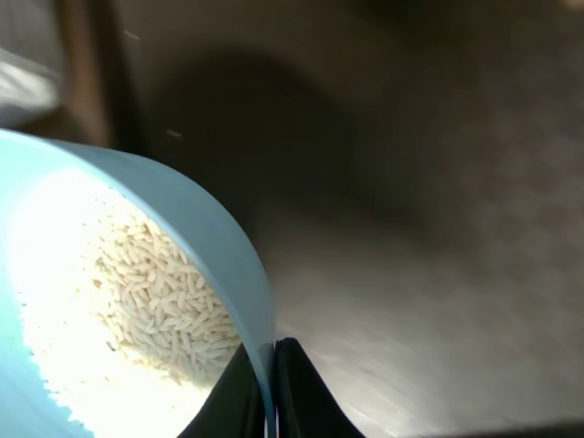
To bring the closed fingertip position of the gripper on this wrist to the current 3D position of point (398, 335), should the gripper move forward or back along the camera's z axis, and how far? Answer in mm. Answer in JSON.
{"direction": "forward", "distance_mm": 87}

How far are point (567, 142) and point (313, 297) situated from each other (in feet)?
0.41

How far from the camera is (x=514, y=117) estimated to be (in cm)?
17.3

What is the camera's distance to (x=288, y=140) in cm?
18.8

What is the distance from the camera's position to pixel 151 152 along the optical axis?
199mm

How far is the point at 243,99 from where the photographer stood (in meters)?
0.19

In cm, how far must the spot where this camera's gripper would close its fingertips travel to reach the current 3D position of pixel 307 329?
9.6

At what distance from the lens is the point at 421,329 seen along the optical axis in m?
0.18

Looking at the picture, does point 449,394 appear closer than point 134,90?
Yes

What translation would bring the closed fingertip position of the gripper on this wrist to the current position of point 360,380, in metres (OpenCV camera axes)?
(0.039, 0.041, 0.090)

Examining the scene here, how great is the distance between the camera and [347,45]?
0.18 meters

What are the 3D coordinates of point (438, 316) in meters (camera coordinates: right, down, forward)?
(0.064, 0.043, 0.179)

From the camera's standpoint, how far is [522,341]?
17.4 cm

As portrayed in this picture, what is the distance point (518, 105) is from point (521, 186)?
1.36 inches

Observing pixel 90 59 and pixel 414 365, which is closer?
pixel 414 365

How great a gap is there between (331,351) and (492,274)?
0.257 ft

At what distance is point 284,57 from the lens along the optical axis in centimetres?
18.8

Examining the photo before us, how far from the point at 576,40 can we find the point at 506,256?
0.09m

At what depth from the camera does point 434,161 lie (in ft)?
0.58

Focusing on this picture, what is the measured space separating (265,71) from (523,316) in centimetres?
15.9

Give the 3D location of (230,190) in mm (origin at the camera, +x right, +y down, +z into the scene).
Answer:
(-31, -14, 193)

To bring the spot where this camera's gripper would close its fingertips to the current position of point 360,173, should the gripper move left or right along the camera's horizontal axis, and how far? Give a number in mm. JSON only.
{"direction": "right", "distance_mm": 38}

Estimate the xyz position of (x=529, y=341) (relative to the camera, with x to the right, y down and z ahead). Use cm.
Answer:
(10.1, 5.2, 17.3)

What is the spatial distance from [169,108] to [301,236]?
0.09m
